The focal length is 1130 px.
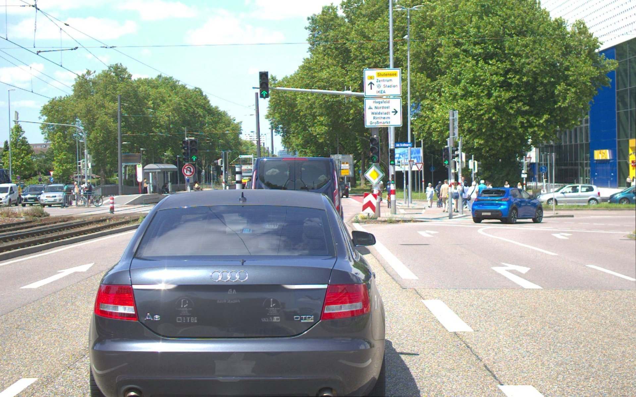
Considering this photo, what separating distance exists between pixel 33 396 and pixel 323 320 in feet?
8.98

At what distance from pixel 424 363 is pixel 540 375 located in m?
1.05

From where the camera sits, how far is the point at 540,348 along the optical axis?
33.6ft

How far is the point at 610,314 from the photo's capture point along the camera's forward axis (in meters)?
13.0

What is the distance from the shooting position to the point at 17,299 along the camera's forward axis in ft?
47.1

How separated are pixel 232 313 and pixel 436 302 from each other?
808cm

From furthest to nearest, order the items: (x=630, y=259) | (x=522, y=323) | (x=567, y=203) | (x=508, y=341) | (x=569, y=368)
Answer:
(x=567, y=203), (x=630, y=259), (x=522, y=323), (x=508, y=341), (x=569, y=368)

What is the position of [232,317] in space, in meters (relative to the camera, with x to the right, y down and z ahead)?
(-0.46, 0.68, 6.25)

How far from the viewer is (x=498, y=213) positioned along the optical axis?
1742 inches

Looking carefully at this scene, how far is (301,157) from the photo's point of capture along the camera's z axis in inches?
881

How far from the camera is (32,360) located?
9463mm

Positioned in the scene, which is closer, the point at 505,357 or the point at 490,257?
the point at 505,357

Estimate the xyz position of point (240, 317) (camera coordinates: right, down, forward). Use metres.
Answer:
(-0.41, 0.68, 6.26)

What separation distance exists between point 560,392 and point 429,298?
633cm

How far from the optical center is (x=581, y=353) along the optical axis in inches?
394

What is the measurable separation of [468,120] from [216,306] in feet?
224

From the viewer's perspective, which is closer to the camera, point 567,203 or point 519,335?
point 519,335

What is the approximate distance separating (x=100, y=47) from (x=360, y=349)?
28432 mm

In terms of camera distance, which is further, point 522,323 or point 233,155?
point 233,155

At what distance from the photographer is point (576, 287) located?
16202 millimetres

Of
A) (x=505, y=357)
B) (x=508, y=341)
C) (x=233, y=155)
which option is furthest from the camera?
(x=233, y=155)

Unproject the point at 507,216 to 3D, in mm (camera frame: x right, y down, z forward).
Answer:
(7489, 858, 44434)

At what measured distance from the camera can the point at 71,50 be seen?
3333 cm
